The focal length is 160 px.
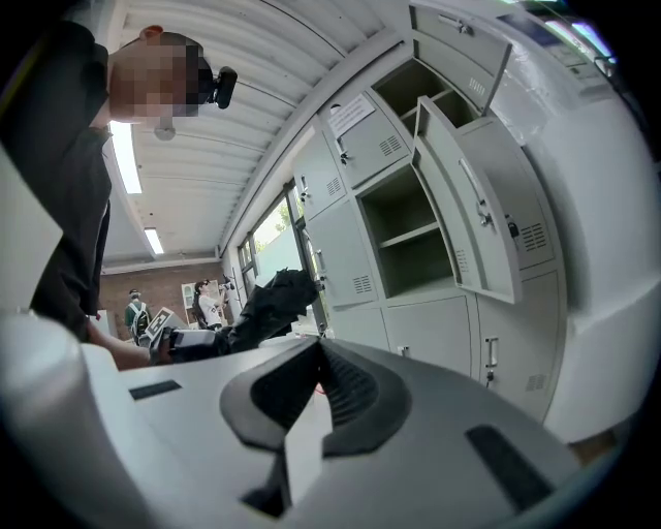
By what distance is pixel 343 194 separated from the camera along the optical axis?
64.0 cm

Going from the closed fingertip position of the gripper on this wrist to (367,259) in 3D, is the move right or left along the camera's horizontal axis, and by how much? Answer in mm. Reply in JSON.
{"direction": "right", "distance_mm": 161}

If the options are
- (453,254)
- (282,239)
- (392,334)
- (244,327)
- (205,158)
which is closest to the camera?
(244,327)

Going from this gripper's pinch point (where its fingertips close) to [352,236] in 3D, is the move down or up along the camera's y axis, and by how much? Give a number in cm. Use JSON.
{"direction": "up", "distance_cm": 16.3}

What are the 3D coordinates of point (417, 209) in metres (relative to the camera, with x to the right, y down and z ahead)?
(0.500, -0.298, 0.770)

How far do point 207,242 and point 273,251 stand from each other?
8.571 feet

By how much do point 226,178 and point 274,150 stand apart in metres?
0.987

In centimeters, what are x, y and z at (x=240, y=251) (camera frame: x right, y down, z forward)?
(-242.0, -31.8, 401.5)

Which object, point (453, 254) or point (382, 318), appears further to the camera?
point (382, 318)

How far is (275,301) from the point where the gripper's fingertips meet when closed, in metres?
0.176

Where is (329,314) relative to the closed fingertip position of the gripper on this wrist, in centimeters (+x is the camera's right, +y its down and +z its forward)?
(2.0, 20.2, 64.3)

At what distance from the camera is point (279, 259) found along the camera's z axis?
8.671 feet

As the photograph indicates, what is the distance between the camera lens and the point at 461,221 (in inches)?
11.41

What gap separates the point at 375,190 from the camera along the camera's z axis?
57.7 cm

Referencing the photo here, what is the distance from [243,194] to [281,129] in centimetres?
138.5

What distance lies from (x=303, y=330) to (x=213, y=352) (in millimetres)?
2265

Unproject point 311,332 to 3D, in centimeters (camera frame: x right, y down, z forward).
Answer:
(-22.6, 98.6, 211.3)

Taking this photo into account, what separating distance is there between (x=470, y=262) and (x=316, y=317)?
73.90 inches

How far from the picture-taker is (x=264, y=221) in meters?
2.966

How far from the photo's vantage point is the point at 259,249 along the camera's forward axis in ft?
10.557

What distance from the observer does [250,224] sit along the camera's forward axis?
3130mm

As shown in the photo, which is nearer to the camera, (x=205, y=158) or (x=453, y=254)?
(x=453, y=254)

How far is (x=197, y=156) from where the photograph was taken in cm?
142.9

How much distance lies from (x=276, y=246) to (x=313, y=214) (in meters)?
2.076

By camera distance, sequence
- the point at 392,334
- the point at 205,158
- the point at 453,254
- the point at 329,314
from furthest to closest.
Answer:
the point at 205,158 → the point at 329,314 → the point at 392,334 → the point at 453,254

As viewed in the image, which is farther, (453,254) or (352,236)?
(352,236)

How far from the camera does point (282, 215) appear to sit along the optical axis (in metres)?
2.501
